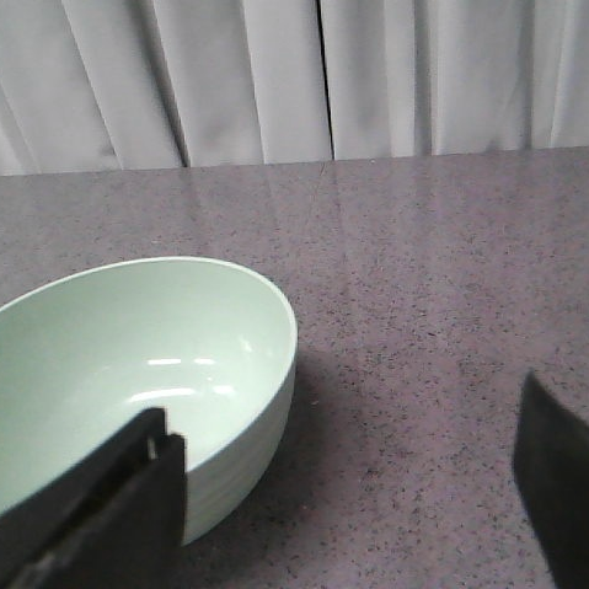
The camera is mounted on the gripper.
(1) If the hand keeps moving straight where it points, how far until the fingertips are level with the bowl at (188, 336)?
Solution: Moving straight along its axis, the tool tip reaches the level of the bowl at (188, 336) after 10.9 in.
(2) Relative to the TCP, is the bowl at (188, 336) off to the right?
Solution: no
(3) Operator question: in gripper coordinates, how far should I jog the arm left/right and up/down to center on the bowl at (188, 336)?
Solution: The sideways and vertical offset from the gripper's axis to the bowl at (188, 336) is 4.1 in to the left and 4.4 in down.
